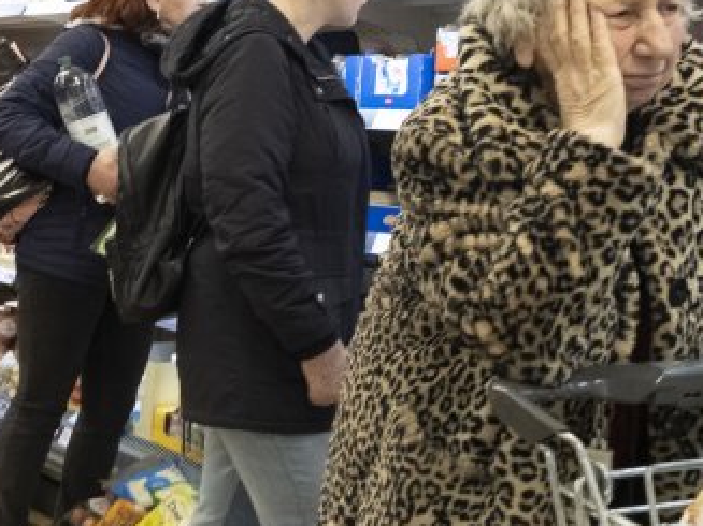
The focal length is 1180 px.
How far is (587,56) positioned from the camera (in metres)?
1.24

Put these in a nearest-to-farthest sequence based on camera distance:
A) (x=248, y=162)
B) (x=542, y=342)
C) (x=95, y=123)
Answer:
(x=542, y=342) → (x=248, y=162) → (x=95, y=123)

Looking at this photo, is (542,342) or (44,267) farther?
(44,267)

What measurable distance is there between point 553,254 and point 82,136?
173cm

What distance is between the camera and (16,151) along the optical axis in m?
2.70

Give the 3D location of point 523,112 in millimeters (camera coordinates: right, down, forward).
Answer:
(187, -164, 1300)

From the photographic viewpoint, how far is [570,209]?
119 centimetres

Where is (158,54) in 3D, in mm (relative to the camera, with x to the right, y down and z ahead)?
(-469, -505, 2861)

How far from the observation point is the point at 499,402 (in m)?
1.19

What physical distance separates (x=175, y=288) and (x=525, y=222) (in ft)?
3.55

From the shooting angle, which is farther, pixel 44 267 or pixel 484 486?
pixel 44 267

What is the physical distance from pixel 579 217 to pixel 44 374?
193 centimetres

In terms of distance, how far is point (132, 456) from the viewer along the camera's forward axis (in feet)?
11.7

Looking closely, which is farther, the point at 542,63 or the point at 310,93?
the point at 310,93

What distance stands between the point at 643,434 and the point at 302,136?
90 cm

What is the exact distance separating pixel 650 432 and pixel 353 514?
14.9 inches

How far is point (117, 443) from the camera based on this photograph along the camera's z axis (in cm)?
317

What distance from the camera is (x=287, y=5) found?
2.15 meters

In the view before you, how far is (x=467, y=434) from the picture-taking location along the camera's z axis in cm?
130

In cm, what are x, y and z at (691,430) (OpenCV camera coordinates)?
(40, 20, 140)

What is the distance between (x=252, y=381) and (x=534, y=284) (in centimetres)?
98

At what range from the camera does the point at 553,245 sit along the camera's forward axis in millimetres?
1191

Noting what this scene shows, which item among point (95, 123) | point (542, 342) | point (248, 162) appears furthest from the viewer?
point (95, 123)
